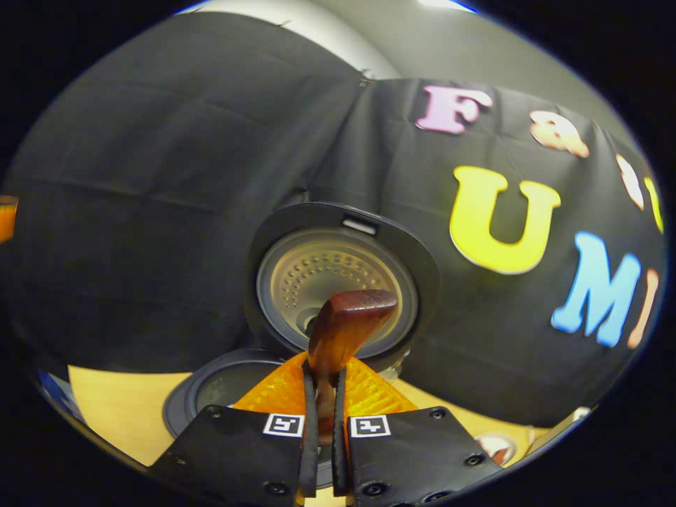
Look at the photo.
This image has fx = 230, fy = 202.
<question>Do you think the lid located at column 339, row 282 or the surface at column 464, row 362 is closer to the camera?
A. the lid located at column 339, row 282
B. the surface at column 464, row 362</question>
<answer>A</answer>
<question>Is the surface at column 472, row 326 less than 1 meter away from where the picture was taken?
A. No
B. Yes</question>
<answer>B</answer>
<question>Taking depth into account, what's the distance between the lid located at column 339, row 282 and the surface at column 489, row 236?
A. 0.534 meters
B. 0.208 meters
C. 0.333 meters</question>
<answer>A</answer>
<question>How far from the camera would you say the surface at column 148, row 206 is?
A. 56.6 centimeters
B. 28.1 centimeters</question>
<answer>A</answer>
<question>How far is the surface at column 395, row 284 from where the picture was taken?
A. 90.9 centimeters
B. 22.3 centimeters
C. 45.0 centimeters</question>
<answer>B</answer>
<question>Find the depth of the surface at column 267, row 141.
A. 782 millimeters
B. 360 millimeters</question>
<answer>A</answer>
